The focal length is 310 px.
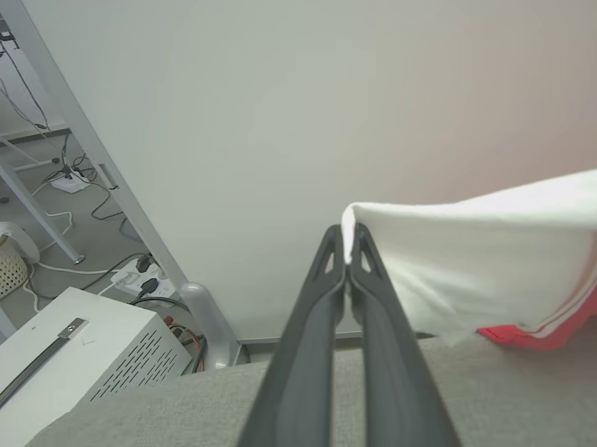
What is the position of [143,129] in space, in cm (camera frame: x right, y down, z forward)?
(-14.7, -9.0, 30.3)

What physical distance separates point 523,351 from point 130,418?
0.272m

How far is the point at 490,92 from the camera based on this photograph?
0.238m

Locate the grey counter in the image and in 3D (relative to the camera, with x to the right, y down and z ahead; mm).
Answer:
(559,397), at (146, 98, 152)

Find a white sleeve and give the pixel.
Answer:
[467,267]

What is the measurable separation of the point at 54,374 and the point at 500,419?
55.6cm

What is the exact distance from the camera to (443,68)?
0.232 meters

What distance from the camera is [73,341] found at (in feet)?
1.643

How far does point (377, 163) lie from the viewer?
29.4 cm

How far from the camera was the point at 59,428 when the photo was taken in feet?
0.781

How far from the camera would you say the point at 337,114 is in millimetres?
268

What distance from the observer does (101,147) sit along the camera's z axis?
32.3 cm

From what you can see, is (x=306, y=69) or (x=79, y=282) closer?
(x=306, y=69)

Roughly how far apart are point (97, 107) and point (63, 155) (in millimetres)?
1487

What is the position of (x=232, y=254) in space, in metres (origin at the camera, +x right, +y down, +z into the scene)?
(-0.083, 0.039, 0.401)

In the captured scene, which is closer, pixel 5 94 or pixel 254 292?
pixel 254 292

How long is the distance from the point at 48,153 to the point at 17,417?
5.967 ft

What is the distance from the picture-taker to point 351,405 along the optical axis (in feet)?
0.610

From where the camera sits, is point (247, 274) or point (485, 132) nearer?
point (485, 132)
